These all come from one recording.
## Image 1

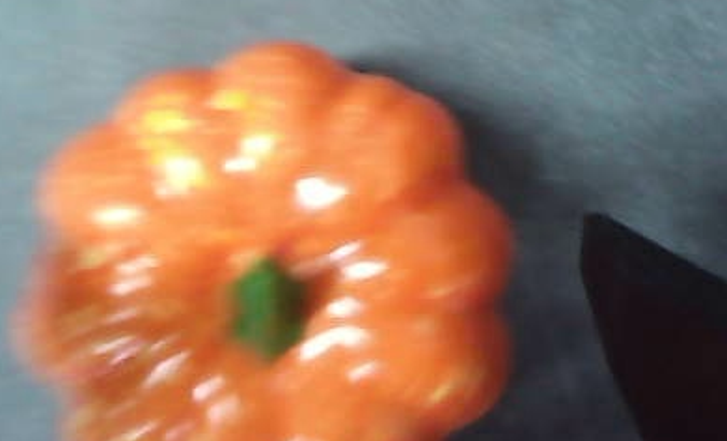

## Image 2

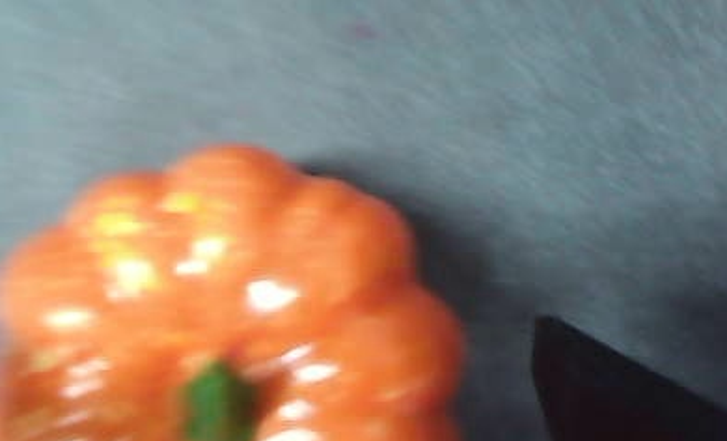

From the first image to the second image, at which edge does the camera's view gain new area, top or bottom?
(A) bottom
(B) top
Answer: B
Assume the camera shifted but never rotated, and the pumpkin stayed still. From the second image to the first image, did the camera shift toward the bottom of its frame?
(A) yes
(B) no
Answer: A
